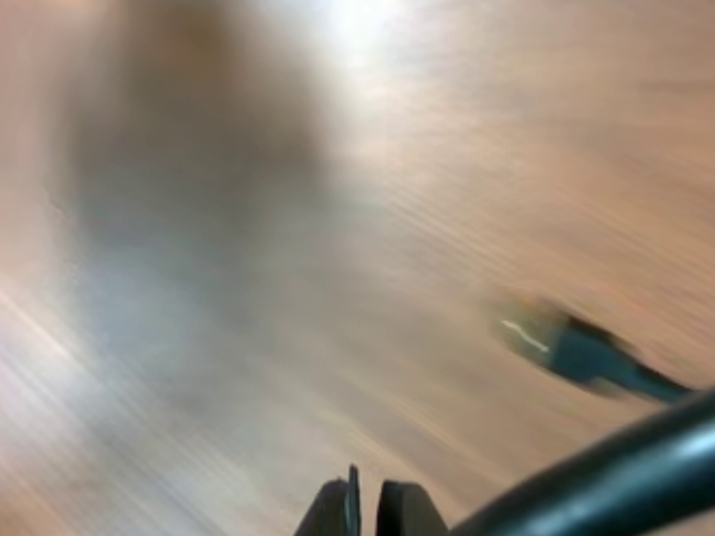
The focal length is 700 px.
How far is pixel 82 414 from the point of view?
32.7 cm

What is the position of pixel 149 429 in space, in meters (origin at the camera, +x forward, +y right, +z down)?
(0.311, -0.091, 0.071)

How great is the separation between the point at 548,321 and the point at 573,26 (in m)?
0.101

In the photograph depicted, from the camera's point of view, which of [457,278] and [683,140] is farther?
[457,278]

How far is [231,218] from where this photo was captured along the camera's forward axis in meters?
0.291

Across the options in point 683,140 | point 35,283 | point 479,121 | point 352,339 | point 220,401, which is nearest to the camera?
point 683,140

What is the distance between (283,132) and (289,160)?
0.039 feet

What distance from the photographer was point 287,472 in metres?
0.284

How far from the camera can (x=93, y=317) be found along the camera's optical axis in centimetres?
32.3

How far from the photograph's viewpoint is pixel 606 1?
0.229 meters

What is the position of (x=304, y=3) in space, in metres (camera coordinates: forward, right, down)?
(0.275, -0.021, -0.105)

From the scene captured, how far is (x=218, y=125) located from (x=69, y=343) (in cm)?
12.7

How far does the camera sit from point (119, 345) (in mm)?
317

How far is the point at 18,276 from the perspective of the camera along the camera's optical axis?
341mm

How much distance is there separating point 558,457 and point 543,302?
0.054 m

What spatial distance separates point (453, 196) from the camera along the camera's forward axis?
25.3 cm

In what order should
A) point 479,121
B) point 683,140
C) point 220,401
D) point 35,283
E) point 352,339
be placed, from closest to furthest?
point 683,140 → point 479,121 → point 352,339 → point 220,401 → point 35,283

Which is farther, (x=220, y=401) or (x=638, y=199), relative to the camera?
(x=220, y=401)

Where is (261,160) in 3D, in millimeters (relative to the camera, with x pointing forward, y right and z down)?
(284, -39, -44)

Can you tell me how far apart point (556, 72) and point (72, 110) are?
219 millimetres

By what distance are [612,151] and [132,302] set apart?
0.689ft

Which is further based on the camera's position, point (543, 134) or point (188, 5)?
point (188, 5)

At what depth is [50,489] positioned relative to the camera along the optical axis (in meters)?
0.337
